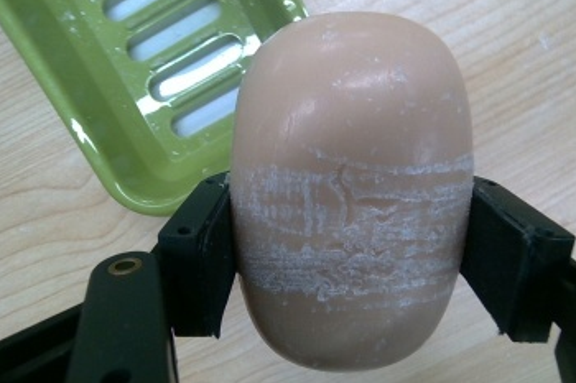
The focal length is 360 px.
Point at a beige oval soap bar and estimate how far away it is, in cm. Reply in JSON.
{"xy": [351, 176], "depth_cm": 6.4}
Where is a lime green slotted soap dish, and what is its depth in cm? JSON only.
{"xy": [139, 58], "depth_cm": 14.8}
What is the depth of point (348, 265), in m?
0.07
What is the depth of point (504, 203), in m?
0.08
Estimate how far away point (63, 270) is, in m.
0.17
